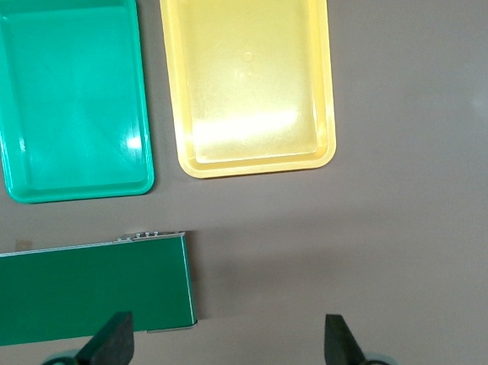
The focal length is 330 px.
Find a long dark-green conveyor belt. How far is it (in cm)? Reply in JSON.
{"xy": [83, 291], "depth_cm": 52.3}
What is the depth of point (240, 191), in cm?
57.9
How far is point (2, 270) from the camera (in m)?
0.516
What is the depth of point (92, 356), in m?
0.113
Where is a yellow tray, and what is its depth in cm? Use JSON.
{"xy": [252, 83], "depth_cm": 55.9}
